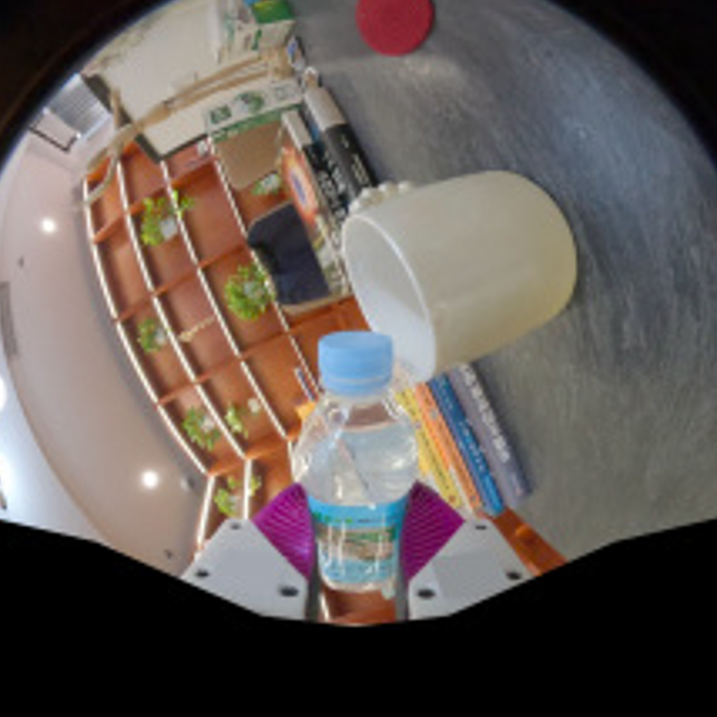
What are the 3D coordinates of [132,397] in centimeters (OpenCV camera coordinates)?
(-190.6, 32.2, 189.7)

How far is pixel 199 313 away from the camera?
209.8 cm

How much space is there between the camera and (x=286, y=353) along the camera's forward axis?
7.834 feet

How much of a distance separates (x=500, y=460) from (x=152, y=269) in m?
2.592

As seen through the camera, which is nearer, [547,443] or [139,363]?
[547,443]

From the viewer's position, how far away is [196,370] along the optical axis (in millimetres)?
2187

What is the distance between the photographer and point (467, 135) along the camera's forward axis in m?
0.117

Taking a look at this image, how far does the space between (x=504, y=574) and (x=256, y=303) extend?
217.9 centimetres

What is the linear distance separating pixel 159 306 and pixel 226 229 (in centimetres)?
80.7

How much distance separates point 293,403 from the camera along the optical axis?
98.77 inches

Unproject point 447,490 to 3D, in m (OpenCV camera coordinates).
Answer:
(0.092, 0.136, 0.271)

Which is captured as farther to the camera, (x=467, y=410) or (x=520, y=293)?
(x=467, y=410)

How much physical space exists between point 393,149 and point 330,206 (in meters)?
0.100

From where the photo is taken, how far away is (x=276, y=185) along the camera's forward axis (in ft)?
6.310

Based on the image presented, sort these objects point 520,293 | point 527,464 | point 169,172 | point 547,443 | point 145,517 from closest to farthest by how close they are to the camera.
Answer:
point 520,293 < point 547,443 < point 527,464 < point 145,517 < point 169,172

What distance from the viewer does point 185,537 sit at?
5.773 feet

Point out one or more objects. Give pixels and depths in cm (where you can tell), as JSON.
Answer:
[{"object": "cream cup", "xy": [460, 266], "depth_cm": 8.6}, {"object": "clear water bottle", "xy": [363, 467]}, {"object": "pale blue cap", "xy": [360, 360]}]

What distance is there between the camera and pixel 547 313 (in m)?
0.108
